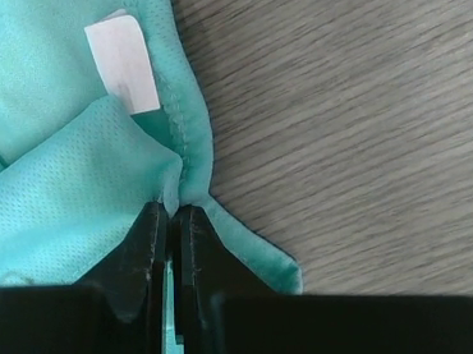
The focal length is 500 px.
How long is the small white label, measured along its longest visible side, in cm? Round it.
3 cm
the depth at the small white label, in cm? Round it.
14 cm
